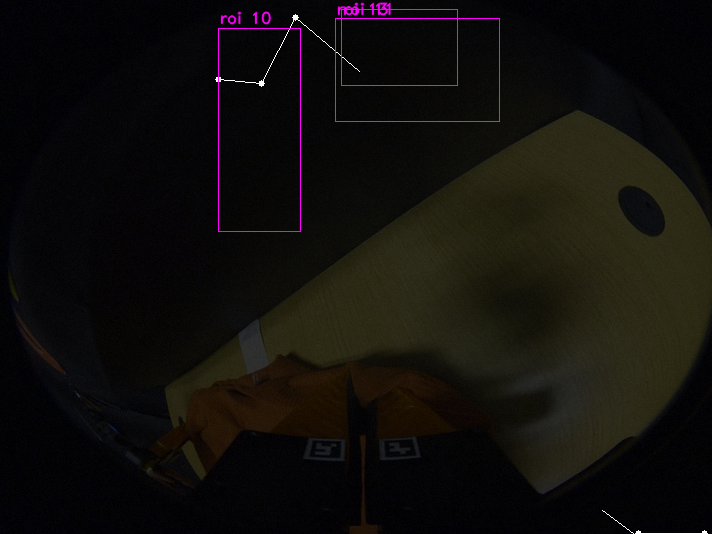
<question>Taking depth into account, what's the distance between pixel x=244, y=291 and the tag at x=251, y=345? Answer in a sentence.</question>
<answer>In the real scene, pixel x=244, y=291 and the tag at x=251, y=345 are separated by 9.9 cm, point to point.</answer>
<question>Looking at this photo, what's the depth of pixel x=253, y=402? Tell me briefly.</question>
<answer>The camera sees pixel x=253, y=402 at a depth of 19.1 cm.</answer>
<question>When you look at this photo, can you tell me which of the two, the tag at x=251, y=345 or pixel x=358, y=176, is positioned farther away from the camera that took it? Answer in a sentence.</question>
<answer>Comparing the tag at x=251, y=345 with pixel x=358, y=176, the object at greater depth is the tag at x=251, y=345.</answer>
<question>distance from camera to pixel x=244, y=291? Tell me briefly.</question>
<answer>The camera sees pixel x=244, y=291 at a depth of 22.1 cm.</answer>
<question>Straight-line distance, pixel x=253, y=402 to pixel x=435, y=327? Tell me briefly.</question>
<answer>The straight-line distance between pixel x=253, y=402 and pixel x=435, y=327 is 19.9 cm.</answer>
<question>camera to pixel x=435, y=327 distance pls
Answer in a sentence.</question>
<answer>From the viewpoint of this photo, pixel x=435, y=327 is 16.7 cm away.</answer>
